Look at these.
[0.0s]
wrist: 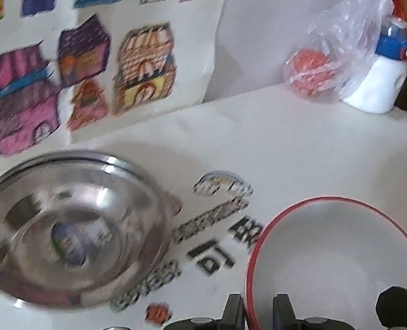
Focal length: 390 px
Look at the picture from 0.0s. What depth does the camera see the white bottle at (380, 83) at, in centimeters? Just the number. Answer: 55.8
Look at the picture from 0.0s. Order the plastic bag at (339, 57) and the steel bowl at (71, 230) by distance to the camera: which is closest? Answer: steel bowl
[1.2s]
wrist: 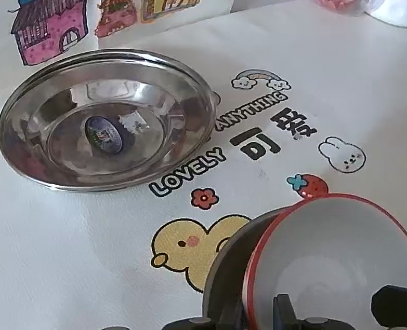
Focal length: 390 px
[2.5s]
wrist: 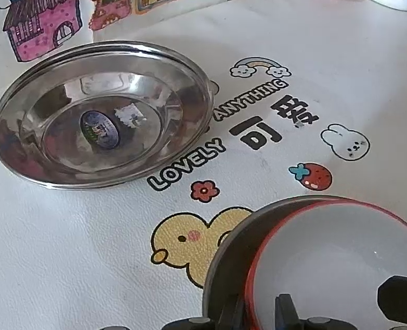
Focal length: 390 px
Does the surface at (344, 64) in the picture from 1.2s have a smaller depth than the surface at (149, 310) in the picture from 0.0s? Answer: no
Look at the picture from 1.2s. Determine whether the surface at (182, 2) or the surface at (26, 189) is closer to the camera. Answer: surface at (26, 189)
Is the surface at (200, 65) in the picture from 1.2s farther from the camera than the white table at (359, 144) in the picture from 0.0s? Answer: no
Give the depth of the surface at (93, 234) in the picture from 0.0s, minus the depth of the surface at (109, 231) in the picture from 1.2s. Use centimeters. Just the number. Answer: 6.8
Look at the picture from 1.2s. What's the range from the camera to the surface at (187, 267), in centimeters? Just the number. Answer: 23.7
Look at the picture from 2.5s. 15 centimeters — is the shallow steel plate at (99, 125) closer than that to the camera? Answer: no
